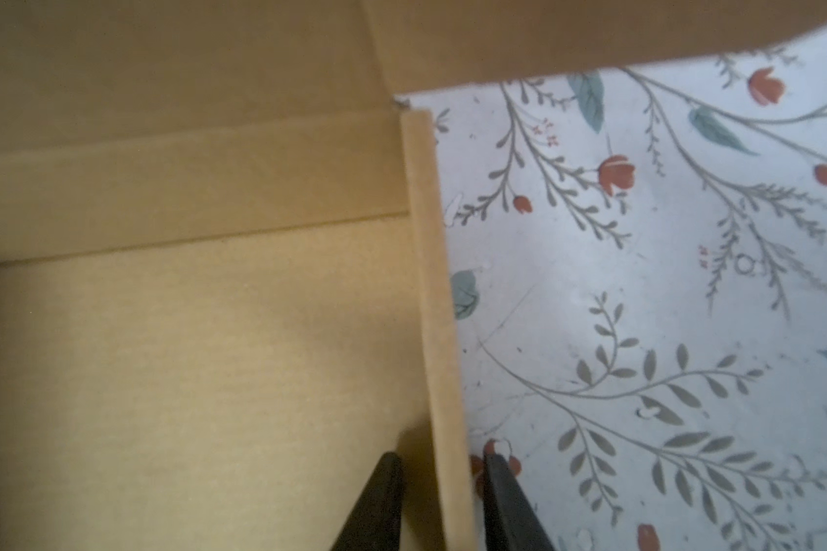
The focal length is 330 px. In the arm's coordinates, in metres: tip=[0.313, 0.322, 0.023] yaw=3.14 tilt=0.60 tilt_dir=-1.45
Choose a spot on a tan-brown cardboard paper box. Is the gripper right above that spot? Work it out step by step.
Tan-brown cardboard paper box: pixel (219, 316)
Going straight down, the gripper lands at: (445, 471)
Offset right in the image ~ -0.071 m
Offset up in the image ~ 0.043 m
Image right, in the arm's axes = (cos(yaw), sin(yaw)) = (cos(3.14), sin(3.14)) = (-1.000, 0.002)
Image up, in the arm's axes = (-sin(yaw), cos(yaw)) = (-0.002, -1.000)
Move = offset right * image right + offset up * image up = -0.071 * (-1.000, 0.002) + 0.043 * (-0.002, -1.000) = (0.071, -0.043) m
Target = tip + move = (0.313, 0.322) + (0.071, -0.043) = (0.384, 0.279) m
Length of the move = sqrt(0.071**2 + (-0.043)**2) = 0.083 m
Lined up (within 0.02 m)? 0.083 >= 0.02, so no
